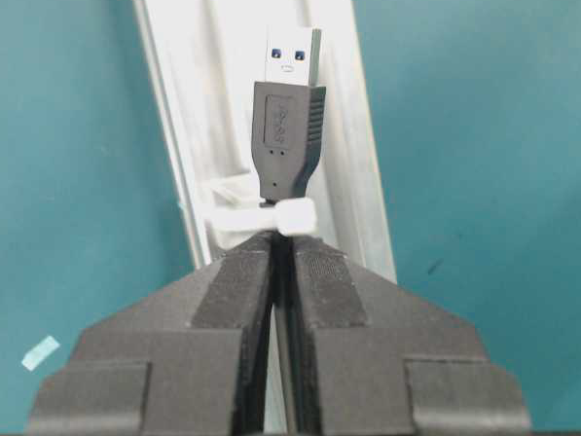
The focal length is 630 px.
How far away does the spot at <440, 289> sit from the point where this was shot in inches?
9.6
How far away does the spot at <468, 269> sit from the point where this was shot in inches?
9.7
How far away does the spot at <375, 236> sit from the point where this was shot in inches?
7.9
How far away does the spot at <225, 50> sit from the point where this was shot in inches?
7.3
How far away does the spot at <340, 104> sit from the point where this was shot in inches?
7.5
